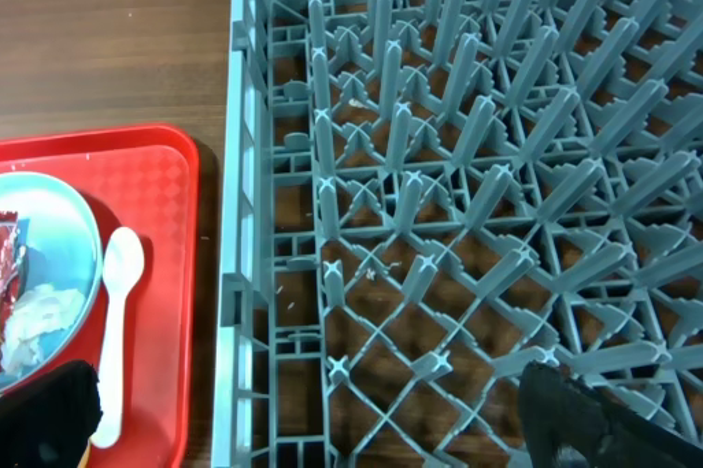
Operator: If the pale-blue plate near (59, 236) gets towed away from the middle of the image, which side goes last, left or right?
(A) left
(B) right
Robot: B
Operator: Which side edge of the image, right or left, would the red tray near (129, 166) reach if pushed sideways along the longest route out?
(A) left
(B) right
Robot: B
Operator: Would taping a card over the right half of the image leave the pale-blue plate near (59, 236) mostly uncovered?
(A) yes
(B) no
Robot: A
